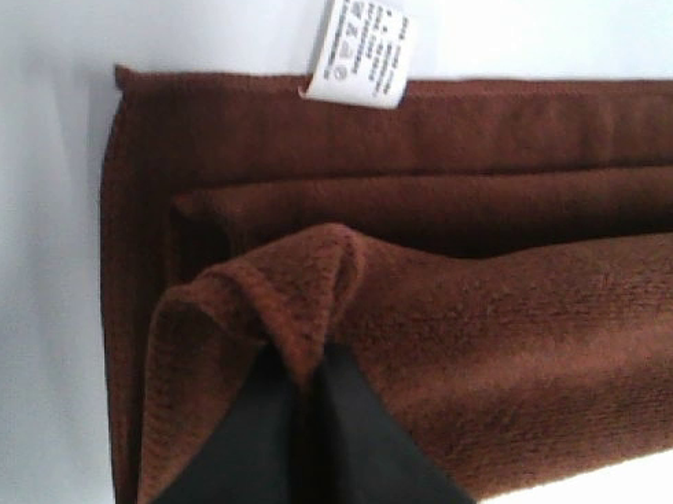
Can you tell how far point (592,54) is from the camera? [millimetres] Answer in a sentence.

Seen from the camera, point (592,54) lies at a depth of 244 millimetres.

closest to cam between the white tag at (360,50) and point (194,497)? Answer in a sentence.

Comparing the white tag at (360,50) and point (194,497), the smaller distance from the camera belongs to point (194,497).

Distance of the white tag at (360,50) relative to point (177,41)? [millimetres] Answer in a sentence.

Going straight from point (177,41) to the white tag at (360,50) covers 55 millimetres.

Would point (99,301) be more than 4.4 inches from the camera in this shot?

yes

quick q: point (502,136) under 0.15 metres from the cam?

no

